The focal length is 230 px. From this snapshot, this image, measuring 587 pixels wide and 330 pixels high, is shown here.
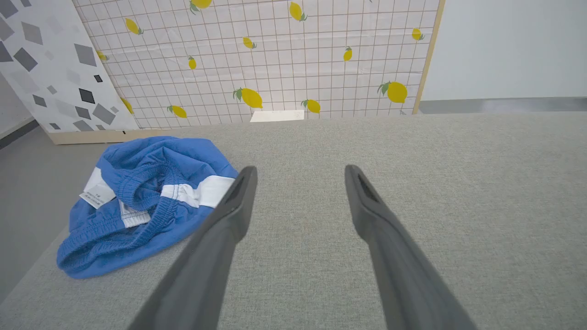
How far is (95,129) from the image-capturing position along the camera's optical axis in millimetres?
1087

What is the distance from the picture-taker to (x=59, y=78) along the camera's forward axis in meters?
0.909

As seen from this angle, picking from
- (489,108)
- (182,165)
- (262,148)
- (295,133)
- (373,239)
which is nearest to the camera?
(373,239)

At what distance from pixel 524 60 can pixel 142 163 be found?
1428 mm

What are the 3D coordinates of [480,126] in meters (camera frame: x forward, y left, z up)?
(0.372, -0.323, 0.050)

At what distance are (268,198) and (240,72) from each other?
0.726 metres

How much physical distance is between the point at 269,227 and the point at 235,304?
77mm

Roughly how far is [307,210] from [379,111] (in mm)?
799

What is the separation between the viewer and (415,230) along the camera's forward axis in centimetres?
22.3

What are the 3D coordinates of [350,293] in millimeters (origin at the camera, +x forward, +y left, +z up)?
(186, -49, -117)

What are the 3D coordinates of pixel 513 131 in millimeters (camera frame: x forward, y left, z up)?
(352, -364, 40)

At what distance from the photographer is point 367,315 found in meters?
0.173

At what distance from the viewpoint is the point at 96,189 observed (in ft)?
0.829

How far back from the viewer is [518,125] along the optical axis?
14.52 inches

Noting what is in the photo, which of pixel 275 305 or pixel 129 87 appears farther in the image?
pixel 129 87

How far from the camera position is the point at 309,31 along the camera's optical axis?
2.518ft

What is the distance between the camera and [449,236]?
0.704ft

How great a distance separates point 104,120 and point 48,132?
0.393m

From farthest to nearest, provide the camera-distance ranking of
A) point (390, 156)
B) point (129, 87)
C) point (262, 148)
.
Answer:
point (129, 87) > point (262, 148) > point (390, 156)

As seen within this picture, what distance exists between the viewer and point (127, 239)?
0.229 m

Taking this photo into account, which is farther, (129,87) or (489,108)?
(489,108)

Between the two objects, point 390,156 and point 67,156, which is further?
point 67,156

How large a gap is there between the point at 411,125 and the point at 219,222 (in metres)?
0.400
